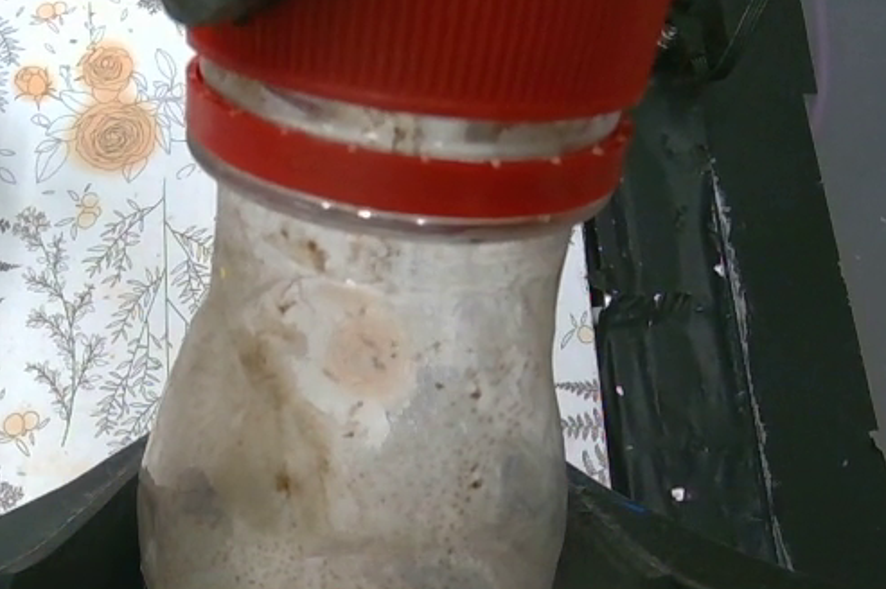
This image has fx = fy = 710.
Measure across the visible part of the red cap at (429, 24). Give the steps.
True span ≈ 3.5 cm
Opposite edges: (225, 24), (662, 24)
Span in pixels = 662 - 225 = 437 px
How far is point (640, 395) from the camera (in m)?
0.33
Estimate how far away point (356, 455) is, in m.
0.07
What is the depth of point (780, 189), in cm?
35.1
